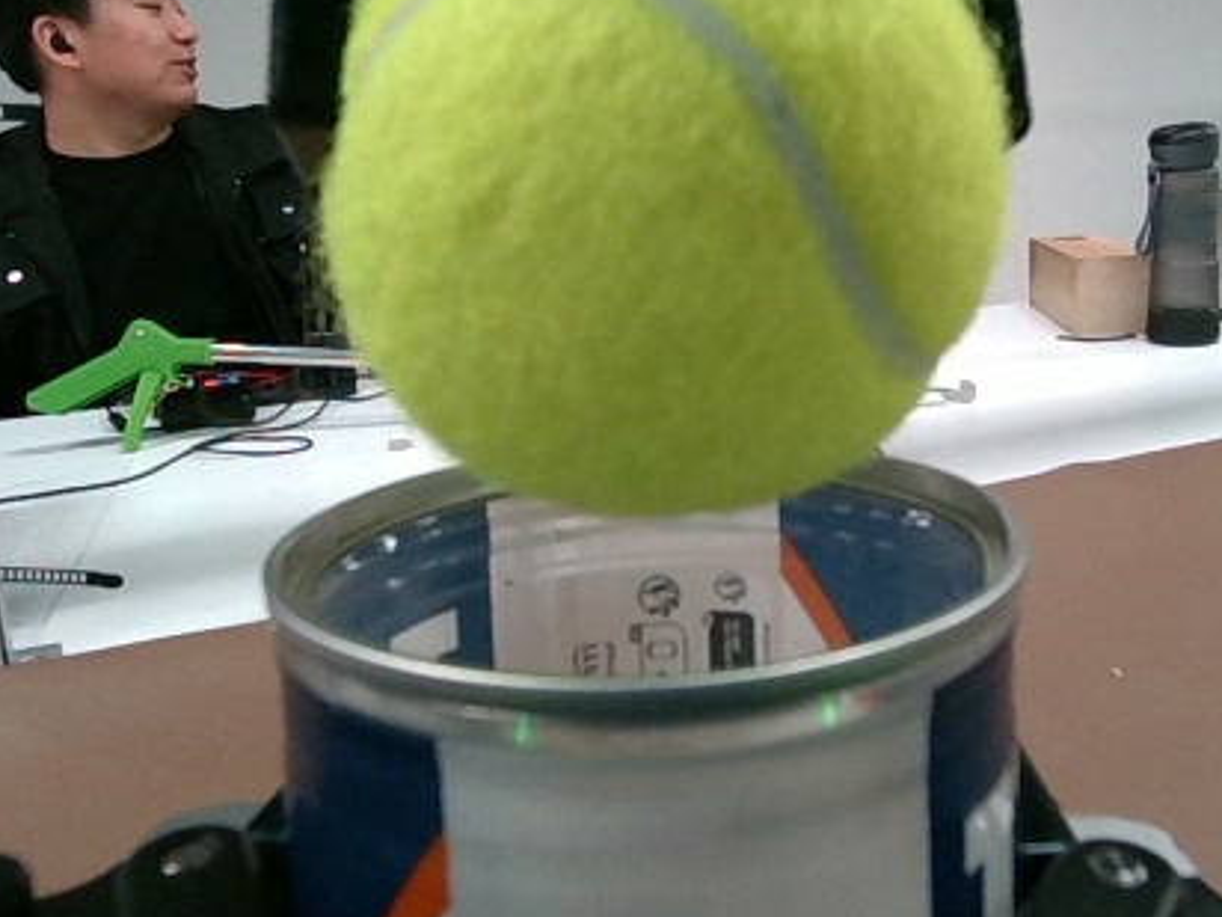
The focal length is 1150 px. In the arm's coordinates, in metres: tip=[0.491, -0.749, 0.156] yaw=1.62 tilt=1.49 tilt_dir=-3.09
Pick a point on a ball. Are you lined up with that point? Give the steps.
Ball: pixel (665, 170)
Going straight down, the gripper lands: below the image
Error right in the image ≈ 0.007 m
Error up in the image ≈ -0.072 m (measured parallel to the ground, though from here the point appears above the landing spot)
Image right, in the arm's axes = (cos(yaw), sin(yaw)) = (cos(1.62), sin(1.62)) = (-0.049, 0.999)
Image up, in the arm's axes = (-sin(yaw), cos(yaw)) = (-0.999, -0.049)
Move = error right × image right + error up × image up = 0.007 × (-0.049, 0.999) + (-0.072) × (-0.999, -0.049) = (0.072, 0.011) m
New position = tip + move = (0.491, -0.749) + (0.072, 0.011) = (0.563, -0.738) m
Distance to move = √(0.072² + 0.011²) = 0.073 m
Lined up (within 0.02 m)? 0.073 ≥ 0.02, so no
